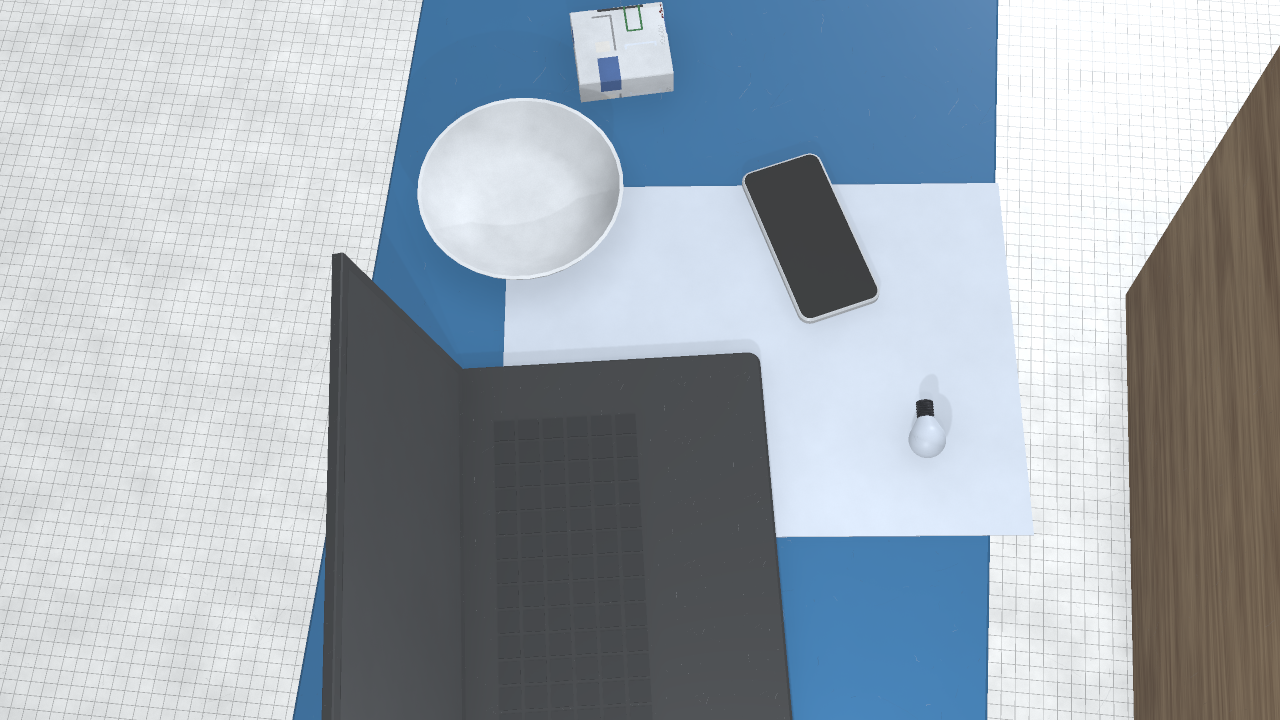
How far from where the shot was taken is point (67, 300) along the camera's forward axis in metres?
2.20

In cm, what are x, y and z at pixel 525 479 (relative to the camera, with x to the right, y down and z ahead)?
(-8.8, 9.2, 123.4)

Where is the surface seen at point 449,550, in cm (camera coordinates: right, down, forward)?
(-14.1, 14.1, 118.4)

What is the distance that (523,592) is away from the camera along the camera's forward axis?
120.0 cm

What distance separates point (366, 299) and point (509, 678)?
0.984 ft

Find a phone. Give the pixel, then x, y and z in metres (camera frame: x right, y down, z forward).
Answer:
(810, 238), at (0.140, -0.100, 1.316)

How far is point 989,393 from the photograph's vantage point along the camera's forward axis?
49.96 inches

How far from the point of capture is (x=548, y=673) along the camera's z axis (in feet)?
3.86

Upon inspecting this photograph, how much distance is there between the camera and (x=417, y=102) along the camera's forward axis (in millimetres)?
1384

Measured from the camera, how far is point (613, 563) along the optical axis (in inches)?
47.53

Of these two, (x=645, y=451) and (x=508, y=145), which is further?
(x=508, y=145)

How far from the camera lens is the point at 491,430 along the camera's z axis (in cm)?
125.2

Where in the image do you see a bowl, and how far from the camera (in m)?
(520, 188), 1.343 m

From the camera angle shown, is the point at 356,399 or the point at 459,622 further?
the point at 459,622

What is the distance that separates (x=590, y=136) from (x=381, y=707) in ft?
1.73

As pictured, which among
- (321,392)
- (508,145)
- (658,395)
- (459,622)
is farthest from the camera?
(321,392)

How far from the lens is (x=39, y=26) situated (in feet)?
7.78

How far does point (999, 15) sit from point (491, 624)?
1.50 metres

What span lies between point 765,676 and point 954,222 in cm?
41.6
